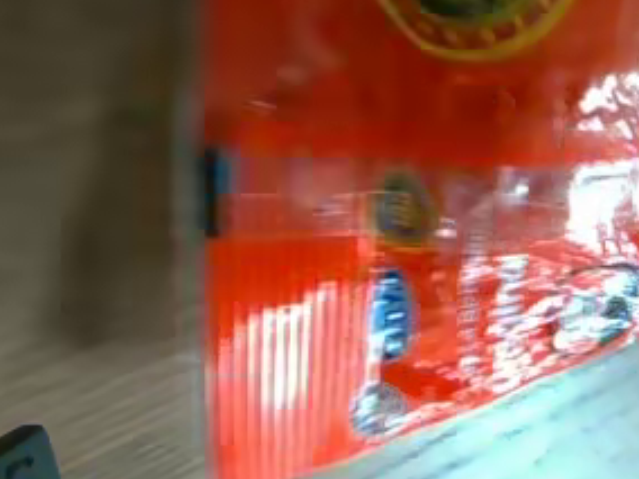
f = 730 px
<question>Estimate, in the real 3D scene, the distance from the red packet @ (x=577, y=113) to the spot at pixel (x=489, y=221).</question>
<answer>Close to 20 mm.</answer>
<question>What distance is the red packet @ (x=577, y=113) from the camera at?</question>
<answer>Somewhere near 100 mm.</answer>
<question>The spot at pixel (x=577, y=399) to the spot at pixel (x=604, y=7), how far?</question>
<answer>It comes to 108 mm.</answer>
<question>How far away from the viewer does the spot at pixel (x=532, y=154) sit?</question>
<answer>It's roughly 101 mm from the lens.</answer>
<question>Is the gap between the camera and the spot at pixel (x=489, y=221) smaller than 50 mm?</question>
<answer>No</answer>
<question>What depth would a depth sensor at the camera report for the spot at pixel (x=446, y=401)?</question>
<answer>Its depth is about 120 mm.</answer>
